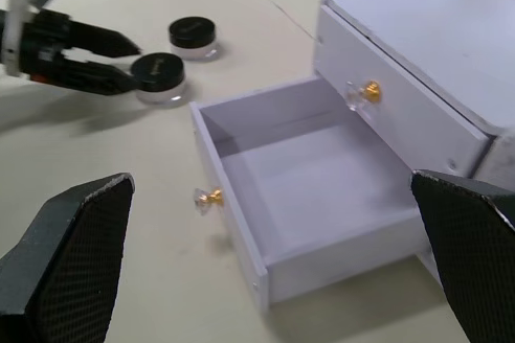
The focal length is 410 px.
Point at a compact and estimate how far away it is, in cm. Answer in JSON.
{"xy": [158, 73], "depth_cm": 38.6}
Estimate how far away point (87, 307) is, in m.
0.073
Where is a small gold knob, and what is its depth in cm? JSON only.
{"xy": [205, 199], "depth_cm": 26.5}
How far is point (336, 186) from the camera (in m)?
0.301
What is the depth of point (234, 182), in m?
0.307
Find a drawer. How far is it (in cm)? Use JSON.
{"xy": [430, 136], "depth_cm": 21.4}
